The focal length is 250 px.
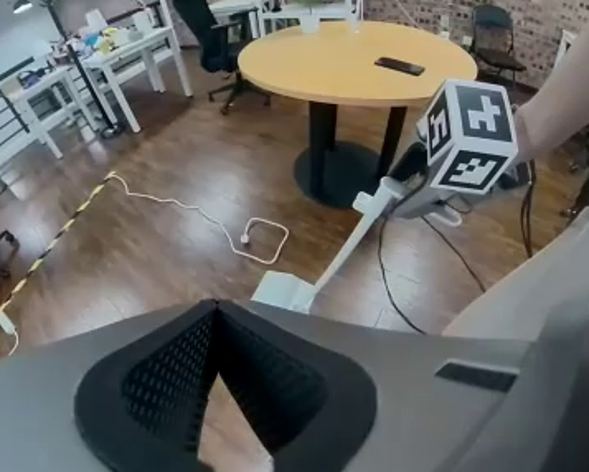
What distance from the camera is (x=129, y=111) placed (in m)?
1.61

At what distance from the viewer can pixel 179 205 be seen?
134.8cm

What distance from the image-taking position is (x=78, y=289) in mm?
1012

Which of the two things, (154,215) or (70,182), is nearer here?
(154,215)

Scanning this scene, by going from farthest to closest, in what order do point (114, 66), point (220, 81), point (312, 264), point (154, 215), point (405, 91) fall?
point (114, 66) → point (220, 81) → point (154, 215) → point (312, 264) → point (405, 91)

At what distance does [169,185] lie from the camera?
143.5 cm

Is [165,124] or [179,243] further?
[165,124]

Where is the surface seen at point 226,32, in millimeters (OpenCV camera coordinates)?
(-401, -1448, 1346)

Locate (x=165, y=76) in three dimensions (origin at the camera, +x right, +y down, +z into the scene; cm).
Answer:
(-164.6, -212.2, 254.7)

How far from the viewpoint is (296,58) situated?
0.81 meters

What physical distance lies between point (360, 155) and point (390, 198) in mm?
1287

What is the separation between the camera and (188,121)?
6.114 feet

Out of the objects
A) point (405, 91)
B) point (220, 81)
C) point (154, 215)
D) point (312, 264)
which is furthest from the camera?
point (220, 81)

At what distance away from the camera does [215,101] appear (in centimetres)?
205.6

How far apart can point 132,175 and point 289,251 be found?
1.24m

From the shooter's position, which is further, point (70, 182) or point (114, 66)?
point (114, 66)

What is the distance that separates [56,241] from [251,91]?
6.998ft

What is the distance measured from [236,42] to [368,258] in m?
2.01

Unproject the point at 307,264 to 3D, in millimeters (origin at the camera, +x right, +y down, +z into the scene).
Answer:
(61, 131, 1183)

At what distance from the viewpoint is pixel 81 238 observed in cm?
117.7

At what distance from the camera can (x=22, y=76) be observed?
110.2cm

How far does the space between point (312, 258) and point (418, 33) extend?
46.65 inches

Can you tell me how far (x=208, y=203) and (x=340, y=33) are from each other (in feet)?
3.77
